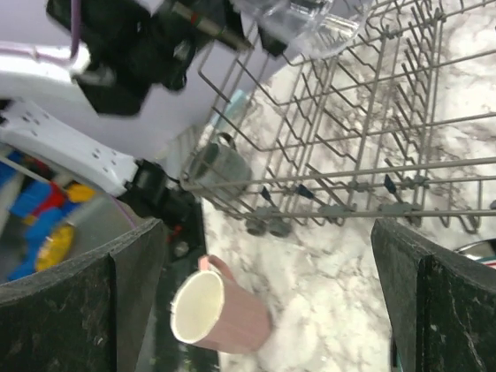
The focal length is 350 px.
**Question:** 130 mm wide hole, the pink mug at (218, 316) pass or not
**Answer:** yes

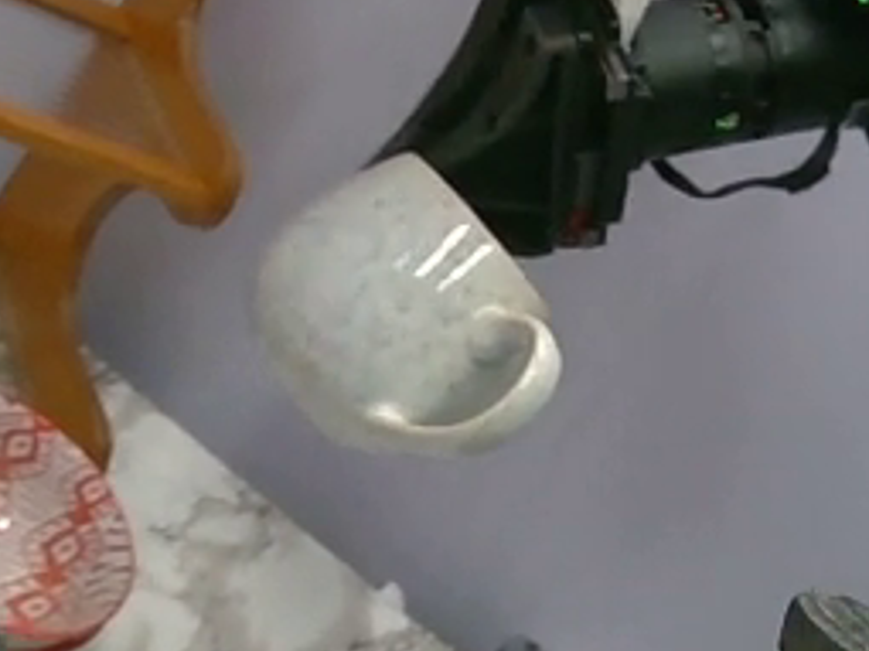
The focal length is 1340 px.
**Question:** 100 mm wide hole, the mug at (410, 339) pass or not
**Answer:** yes

